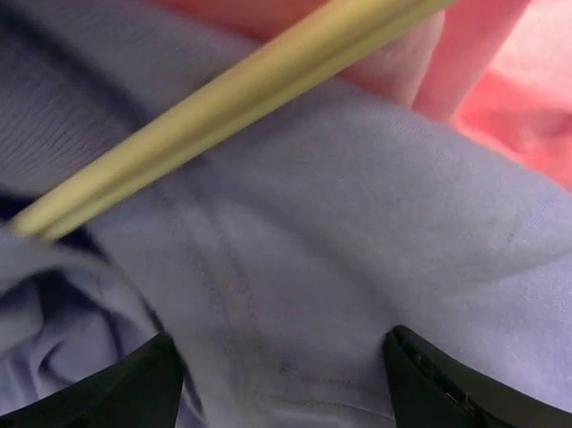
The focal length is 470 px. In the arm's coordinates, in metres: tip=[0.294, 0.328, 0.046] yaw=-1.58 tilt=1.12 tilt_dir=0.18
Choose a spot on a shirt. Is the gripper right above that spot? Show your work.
Shirt: pixel (356, 282)
Spot straight below the gripper: (283, 335)
Error right in the image ≈ 0.027 m
Error up in the image ≈ 0.011 m
Image right, in the arm's axes = (cos(yaw), sin(yaw)) = (cos(-1.58), sin(-1.58)) = (-0.009, -1.000)
Image up, in the arm's axes = (-sin(yaw), cos(yaw)) = (1.000, -0.009)
Move = error right · image right + error up · image up = 0.027 · (-0.009, -1.000) + 0.011 · (1.000, -0.009) = (0.011, -0.027) m
New position = tip + move = (0.294, 0.328) + (0.011, -0.027) = (0.305, 0.301) m
Distance to move = √(0.011² + (-0.027)²) = 0.029 m
Lined up (within 0.02 m)? 0.029 ≥ 0.02, so no
